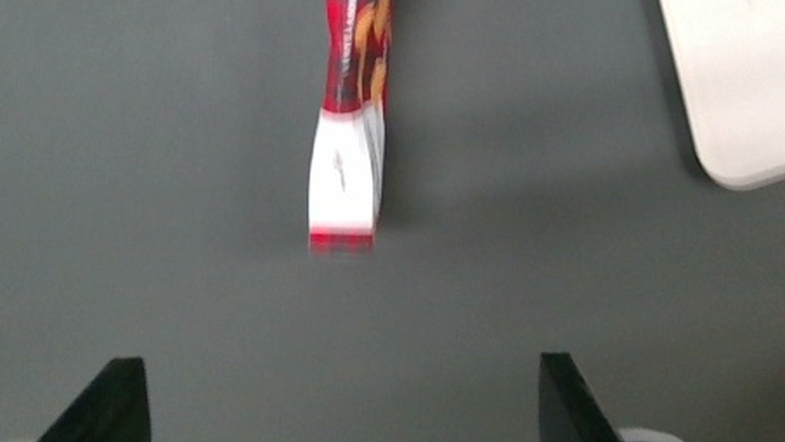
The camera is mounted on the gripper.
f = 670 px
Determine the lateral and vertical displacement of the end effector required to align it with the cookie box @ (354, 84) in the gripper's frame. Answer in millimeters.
Left 8mm, then up 46mm.
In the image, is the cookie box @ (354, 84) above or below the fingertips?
Above.
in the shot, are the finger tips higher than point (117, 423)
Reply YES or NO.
YES.
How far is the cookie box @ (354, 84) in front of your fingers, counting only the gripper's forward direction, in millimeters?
About 277mm.
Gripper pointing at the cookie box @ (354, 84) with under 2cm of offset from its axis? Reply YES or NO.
NO.
